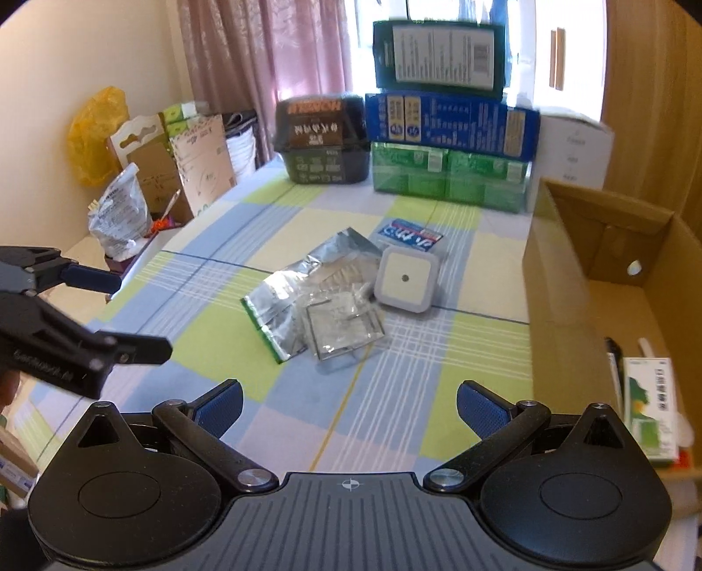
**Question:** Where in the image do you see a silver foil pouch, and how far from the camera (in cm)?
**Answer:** (x=281, y=299), 32.3 centimeters

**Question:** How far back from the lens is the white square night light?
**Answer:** It's about 33.8 centimeters away.

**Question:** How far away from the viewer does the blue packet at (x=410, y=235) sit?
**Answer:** 39.8 centimeters from the camera.

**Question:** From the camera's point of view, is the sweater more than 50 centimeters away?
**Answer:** I don't see any sweater in this image.

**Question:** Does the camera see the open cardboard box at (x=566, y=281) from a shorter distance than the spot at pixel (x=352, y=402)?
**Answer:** Yes.

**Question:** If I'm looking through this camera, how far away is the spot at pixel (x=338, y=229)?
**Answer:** The camera is 48.0 centimeters from the spot at pixel (x=338, y=229).

